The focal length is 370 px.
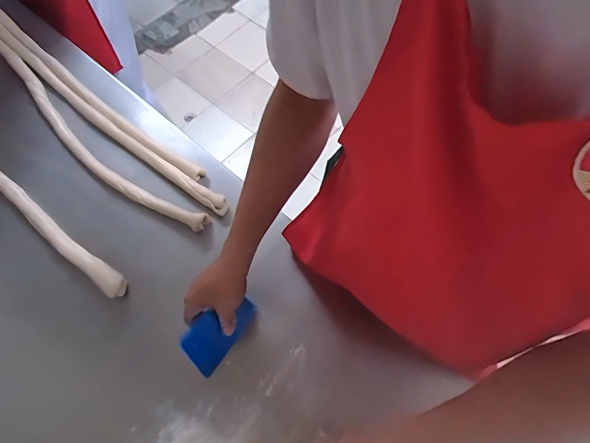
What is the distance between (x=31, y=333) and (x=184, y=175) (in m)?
0.40

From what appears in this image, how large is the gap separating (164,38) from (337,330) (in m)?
2.08

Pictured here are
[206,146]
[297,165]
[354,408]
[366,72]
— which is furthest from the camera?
[206,146]

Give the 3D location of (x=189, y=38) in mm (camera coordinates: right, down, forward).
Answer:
(-606, -1050, 2118)

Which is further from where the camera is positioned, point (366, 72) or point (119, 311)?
point (119, 311)

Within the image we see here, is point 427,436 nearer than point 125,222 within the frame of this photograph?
Yes

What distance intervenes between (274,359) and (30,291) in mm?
484

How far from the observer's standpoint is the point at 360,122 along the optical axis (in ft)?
0.94

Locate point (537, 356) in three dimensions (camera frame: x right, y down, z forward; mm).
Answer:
(237, 131, 360)

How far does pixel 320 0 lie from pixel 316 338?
0.49m

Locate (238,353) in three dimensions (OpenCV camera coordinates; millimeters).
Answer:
(-91, 211, 592)

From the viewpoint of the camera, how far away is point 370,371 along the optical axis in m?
0.57

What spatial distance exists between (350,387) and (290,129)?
392 mm

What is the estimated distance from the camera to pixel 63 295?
2.312 feet

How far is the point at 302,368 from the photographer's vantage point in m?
0.59

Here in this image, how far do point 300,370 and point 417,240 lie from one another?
0.36 metres

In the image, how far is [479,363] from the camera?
16.17 inches

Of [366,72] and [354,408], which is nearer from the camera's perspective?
[366,72]

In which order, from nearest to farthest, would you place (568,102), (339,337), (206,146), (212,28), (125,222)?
(568,102), (339,337), (125,222), (206,146), (212,28)

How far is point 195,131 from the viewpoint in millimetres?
1826

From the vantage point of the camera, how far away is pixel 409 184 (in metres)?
0.27

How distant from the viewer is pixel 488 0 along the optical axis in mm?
178

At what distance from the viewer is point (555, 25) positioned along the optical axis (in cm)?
16.4
